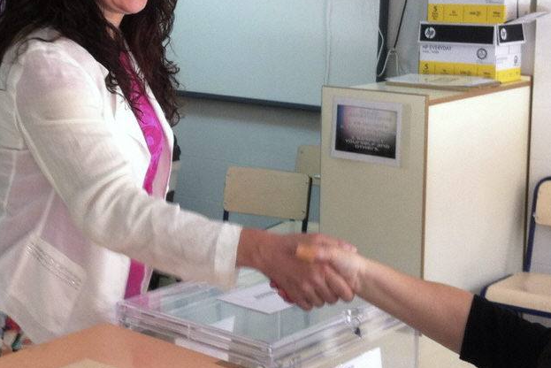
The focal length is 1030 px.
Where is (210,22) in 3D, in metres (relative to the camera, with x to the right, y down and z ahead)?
(-0.32, -0.81, 5.14)

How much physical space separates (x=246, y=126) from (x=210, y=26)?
1.77ft

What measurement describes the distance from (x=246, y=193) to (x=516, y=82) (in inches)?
46.9

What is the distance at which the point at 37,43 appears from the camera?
1547 mm

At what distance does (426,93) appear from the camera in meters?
3.79

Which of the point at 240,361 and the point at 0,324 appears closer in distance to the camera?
the point at 240,361

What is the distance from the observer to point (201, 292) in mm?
1662

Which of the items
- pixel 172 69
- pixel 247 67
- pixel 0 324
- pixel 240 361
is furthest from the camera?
pixel 247 67

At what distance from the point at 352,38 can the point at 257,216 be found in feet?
3.10

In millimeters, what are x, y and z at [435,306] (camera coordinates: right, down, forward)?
(232, 177, 1513)

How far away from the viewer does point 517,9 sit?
4223mm

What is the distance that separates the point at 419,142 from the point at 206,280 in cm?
243

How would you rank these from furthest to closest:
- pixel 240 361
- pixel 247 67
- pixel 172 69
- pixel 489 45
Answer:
pixel 247 67 → pixel 489 45 → pixel 172 69 → pixel 240 361

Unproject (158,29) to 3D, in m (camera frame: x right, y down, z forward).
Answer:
(-0.22, -0.29, 1.92)

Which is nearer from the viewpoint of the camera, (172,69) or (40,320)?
(40,320)

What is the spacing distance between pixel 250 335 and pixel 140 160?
364 mm

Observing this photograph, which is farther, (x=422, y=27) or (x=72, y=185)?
(x=422, y=27)

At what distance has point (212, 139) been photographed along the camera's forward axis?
5.24 metres

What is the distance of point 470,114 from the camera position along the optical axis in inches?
156

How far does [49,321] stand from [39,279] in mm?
68

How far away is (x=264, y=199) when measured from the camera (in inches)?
169

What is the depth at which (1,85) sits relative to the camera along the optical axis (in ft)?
5.20

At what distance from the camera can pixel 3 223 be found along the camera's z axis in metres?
1.63
